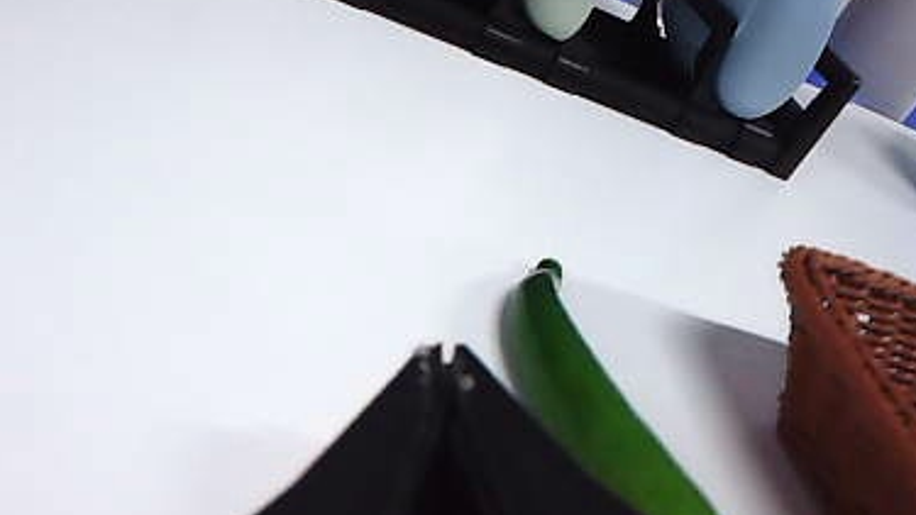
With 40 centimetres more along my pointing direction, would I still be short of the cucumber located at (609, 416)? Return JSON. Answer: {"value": false}
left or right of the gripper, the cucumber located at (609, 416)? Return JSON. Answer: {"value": "right"}
